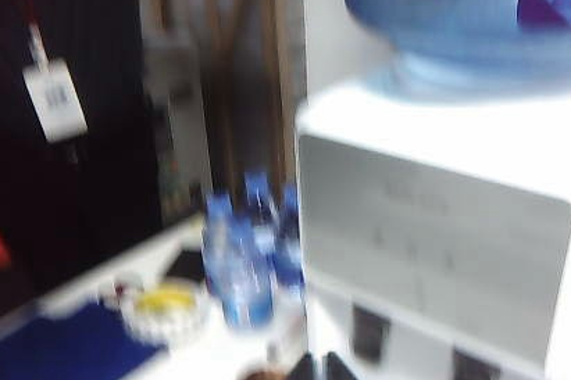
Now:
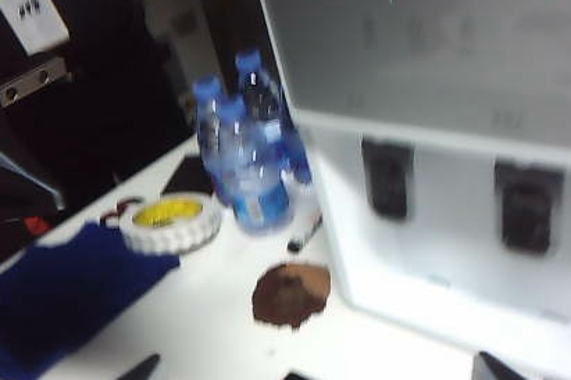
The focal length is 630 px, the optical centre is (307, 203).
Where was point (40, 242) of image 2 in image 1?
[43, 310]
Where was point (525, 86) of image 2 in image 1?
[483, 307]
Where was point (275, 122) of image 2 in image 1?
[269, 236]
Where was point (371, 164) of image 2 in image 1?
[357, 319]
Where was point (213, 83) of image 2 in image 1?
[225, 201]
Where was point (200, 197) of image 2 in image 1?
[192, 288]
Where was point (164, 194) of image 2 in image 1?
[160, 283]
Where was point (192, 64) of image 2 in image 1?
[180, 129]
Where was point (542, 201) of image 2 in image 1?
[484, 379]
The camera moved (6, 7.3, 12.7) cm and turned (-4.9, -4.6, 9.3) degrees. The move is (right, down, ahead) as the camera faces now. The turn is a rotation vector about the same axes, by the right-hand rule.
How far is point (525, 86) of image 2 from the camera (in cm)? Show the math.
Match in image 1: (483, 307)
Lens distortion: small
Corrected for the turn = (483, 307) rotated by (4.9, 4.6, -9.3) degrees = (547, 220)
Parallax in y = 220 - 86 = 134 px
Pixels from centre = 220 - 203 = 17 px
Depth = (focal length * move down - pixels from centre * move ahead) / parallax = (630 * 7.3 - 17 * 12.7) / 134 = (4599 - 215.9) / 134 = 4383.1 / 134 = 32.7 cm
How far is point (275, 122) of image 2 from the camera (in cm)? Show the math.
Match in image 1: (269, 236)
Lens distortion: small
Corrected for the turn = (269, 236) rotated by (4.9, 4.6, -9.3) degrees = (321, 184)
Parallax in y = 184 - 122 = 62 px
Pixels from centre = 184 - 203 = -19 px
Depth = (focal length * move down - pixels from centre * move ahead) / parallax = (630 * 7.3 - (-19) * 12.7) / 62 = (4599 - (-241.3)) / 62 = 4840.3 / 62 = 78.1 cm
